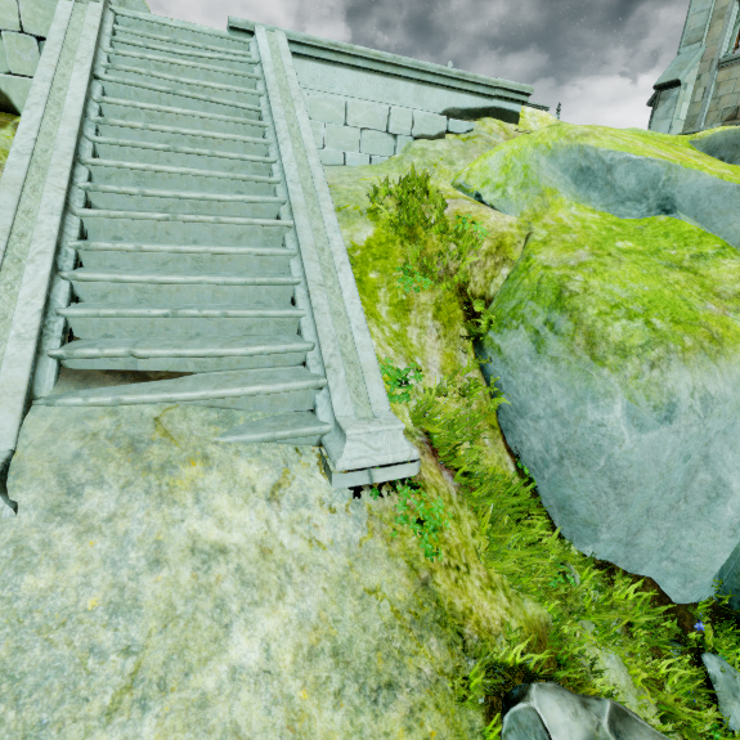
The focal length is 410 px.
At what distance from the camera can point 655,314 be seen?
452 cm

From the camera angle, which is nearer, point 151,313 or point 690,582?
point 151,313

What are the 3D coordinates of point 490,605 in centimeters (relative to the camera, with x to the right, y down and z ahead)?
(98, 189, 337)

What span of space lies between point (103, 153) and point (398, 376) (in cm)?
406

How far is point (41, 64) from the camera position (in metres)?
4.57

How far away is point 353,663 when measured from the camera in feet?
8.36

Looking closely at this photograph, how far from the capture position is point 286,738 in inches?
86.2

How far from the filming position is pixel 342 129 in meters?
7.36

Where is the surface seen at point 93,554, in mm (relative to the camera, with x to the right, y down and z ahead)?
(-1566, 1038, 2378)

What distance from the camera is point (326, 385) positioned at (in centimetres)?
355

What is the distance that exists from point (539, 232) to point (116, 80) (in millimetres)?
5830

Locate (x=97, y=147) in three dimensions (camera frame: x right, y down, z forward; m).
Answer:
(-2.97, -2.44, 4.45)

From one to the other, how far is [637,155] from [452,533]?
6.28 m

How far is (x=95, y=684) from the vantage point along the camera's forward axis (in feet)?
6.65

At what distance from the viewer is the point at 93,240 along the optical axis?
13.0 feet

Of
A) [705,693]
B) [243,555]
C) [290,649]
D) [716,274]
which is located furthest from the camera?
[716,274]

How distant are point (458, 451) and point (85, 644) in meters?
3.10

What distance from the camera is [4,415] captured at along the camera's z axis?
105 inches

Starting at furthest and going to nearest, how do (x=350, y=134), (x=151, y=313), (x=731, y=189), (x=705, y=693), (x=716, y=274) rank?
(x=350, y=134) → (x=731, y=189) → (x=716, y=274) → (x=705, y=693) → (x=151, y=313)

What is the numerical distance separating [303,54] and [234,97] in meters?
2.26

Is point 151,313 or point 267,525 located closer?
point 267,525

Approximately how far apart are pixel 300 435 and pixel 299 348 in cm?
84

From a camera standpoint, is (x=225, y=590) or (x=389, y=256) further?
(x=389, y=256)
